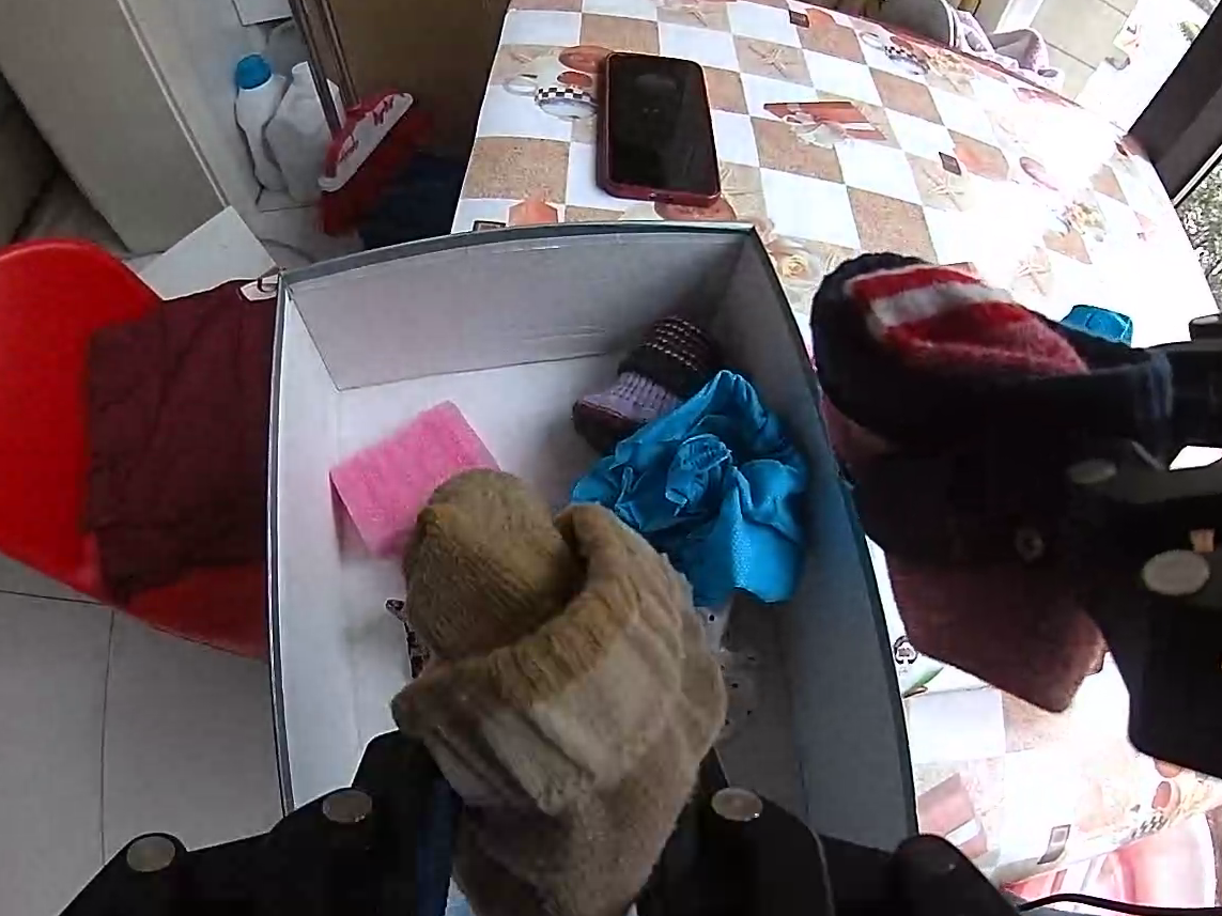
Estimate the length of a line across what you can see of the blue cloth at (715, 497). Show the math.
True span ≈ 8.1 cm
Opposite edges: (643, 425), (797, 578)
Span in the image = √((797 - 643)² + (578 - 425)²) = 217 px
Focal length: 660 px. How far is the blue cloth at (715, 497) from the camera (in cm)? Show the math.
Distance = focal length × true span / span in the image = 660 × 8.1 / 217 = 24.6 cm
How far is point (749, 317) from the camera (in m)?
0.27
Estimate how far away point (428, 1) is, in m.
0.71
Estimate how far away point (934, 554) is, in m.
0.09
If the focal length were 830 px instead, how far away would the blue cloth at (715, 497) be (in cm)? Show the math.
Distance = focal length × true span / span in the image = 830 × 8.1 / 217 = 31.0 cm
